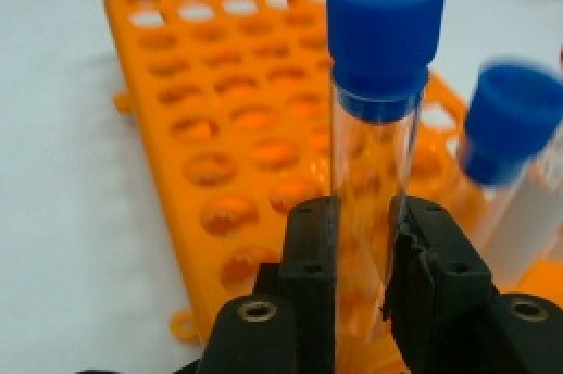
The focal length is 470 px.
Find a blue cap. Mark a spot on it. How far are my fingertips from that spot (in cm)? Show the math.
Where the fingertips would meet: at (359, 254), depth ≈ 11.4 cm
Blue cap: at (522, 98), depth ≈ 8.2 cm
Ahead = object depth - fingertip depth = 8.2 - 11.4 = -3.2 cm
Right of the fingertips ≈ 2.6 cm
Down from the fingertips ≈ -2.9 cm
Distance = sqrt(ahead^2 + right^2 + down^2) = sqrt((-3.2)^2 + 2.6^2 + (-2.9)^2) = 5.0 cm
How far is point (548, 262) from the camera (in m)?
0.14
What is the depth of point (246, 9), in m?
0.24
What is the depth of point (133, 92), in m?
0.19
